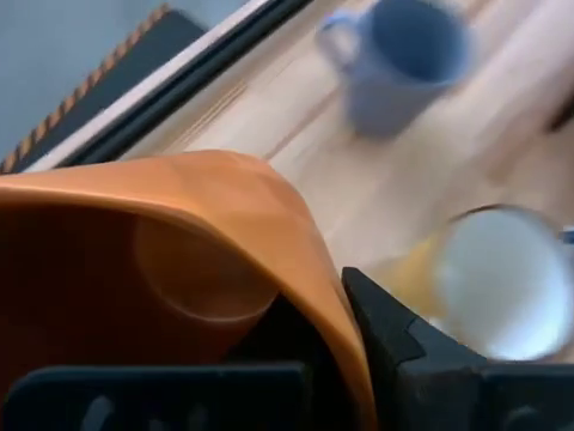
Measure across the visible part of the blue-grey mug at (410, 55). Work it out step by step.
Actual span ≈ 10.2 cm
Endpoints: (346, 81), (468, 32)
Span in pixels = √((468 − 346)² + (81 − 32)²) = 131 px
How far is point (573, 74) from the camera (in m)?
0.428
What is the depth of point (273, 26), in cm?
39.8
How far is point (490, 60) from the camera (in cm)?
42.1
